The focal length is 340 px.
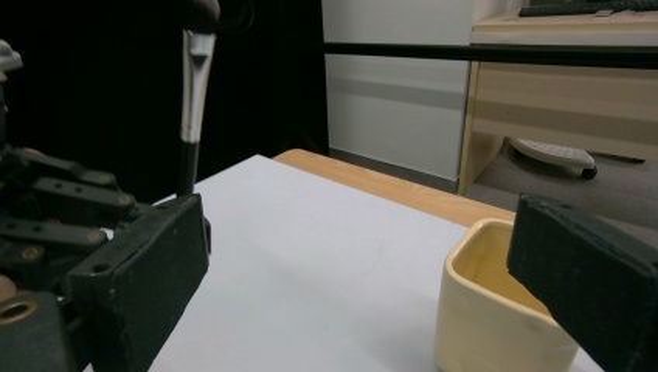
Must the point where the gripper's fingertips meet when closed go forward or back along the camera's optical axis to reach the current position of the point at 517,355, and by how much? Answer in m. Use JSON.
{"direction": "forward", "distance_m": 0.086}

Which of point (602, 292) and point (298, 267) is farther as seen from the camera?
point (298, 267)

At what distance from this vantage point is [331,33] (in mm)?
1593

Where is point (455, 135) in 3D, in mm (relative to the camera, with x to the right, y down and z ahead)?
(556, -218, 1473)

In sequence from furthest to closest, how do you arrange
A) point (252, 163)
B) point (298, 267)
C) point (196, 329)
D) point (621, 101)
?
point (621, 101)
point (252, 163)
point (298, 267)
point (196, 329)

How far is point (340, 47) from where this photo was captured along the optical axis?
1.324 meters

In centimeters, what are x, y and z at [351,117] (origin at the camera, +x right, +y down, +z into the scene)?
(12.4, -36.8, 181.4)

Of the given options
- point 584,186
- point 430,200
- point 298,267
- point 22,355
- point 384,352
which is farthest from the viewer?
point 584,186

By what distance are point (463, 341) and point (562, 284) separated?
17.7cm

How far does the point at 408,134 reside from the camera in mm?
1623

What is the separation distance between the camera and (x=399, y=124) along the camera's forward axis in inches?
64.33

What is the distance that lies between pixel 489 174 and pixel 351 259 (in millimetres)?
1551

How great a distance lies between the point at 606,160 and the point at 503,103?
883 mm

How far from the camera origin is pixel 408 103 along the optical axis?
1551 mm

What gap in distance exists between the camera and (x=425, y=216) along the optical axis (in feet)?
1.475

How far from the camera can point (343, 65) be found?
1701mm

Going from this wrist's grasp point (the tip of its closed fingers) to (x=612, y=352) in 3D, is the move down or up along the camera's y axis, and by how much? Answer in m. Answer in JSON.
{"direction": "down", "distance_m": 0.026}

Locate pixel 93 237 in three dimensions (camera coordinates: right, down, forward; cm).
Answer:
(-10.2, 2.3, 14.5)

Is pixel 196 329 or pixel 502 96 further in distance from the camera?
pixel 502 96

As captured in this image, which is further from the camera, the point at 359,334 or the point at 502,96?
the point at 502,96

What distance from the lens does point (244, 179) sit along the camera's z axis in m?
0.592

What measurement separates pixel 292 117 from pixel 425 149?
26.04 inches

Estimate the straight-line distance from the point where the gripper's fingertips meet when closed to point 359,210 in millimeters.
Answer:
369

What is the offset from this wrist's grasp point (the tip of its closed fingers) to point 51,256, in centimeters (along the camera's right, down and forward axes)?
(-12.4, 2.3, 2.7)

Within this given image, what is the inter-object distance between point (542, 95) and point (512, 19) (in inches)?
12.77

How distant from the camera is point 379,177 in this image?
592mm
